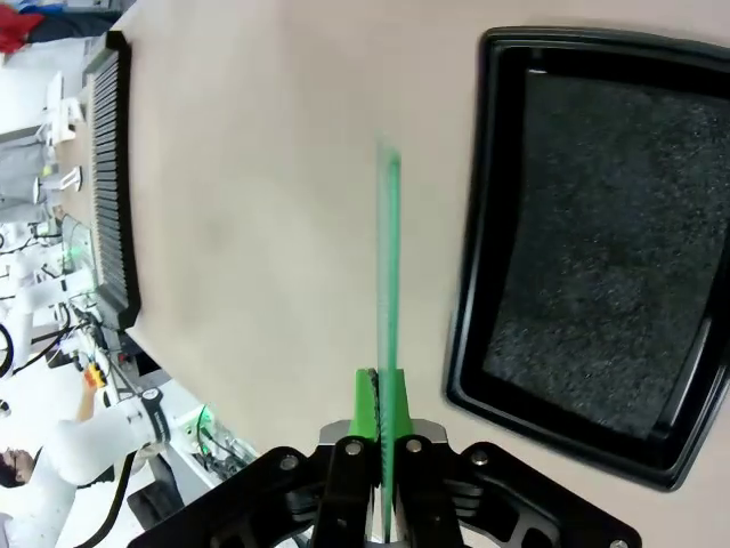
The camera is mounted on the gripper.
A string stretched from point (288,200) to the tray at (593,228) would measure 218 mm.
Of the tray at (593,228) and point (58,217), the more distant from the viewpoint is point (58,217).
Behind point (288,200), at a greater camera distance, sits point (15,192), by 1538 mm.
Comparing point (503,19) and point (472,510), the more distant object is point (503,19).
